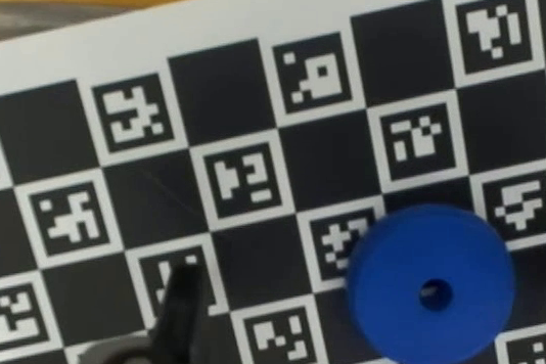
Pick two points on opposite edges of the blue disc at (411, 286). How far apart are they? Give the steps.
Actual size: about 3.7 cm
Opposite edges: (347, 286), (514, 286)
Size in the image = 514 - 347 = 167 px
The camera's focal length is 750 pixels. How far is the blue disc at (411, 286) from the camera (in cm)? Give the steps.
Distance from the camera = focal length * actual size / size in the image = 750 * 3.7 / 167 = 16.6 cm
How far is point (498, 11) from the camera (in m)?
0.160
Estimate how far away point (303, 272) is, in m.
0.173
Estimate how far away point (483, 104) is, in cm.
16.5
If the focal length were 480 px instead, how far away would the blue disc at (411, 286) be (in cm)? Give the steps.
Distance from the camera = focal length * actual size / size in the image = 480 * 3.7 / 167 = 10.6 cm
